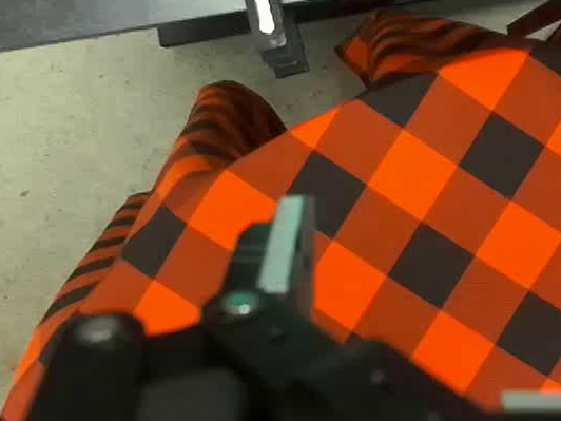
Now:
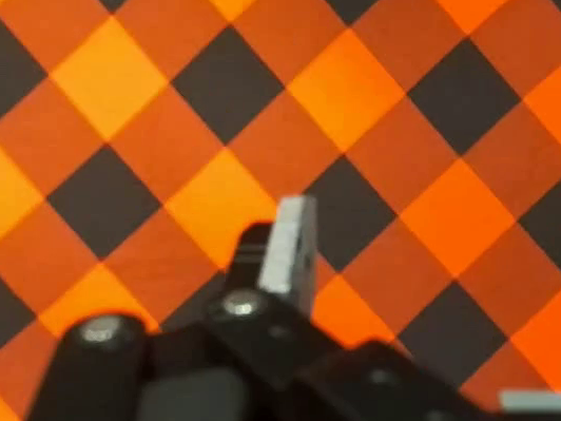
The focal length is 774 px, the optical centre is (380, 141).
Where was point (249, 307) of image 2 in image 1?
on the gripper
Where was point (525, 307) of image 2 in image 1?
out of view
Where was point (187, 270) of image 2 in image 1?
out of view
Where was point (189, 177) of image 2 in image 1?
out of view
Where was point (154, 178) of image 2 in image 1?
out of view
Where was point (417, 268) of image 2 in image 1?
out of view
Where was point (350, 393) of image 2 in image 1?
on the gripper
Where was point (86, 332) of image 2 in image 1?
on the gripper
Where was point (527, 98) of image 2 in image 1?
out of view
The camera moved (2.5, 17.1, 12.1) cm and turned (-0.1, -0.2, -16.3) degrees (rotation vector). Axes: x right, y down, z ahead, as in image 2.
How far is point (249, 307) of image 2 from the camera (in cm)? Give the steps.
Match in image 1: it moves with the camera, so can't triangulate
Estimated depth ≈ 11.5 cm
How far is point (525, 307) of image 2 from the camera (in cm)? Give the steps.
Match in image 1: out of view, so can't triangulate
Estimated depth ≈ 39.3 cm
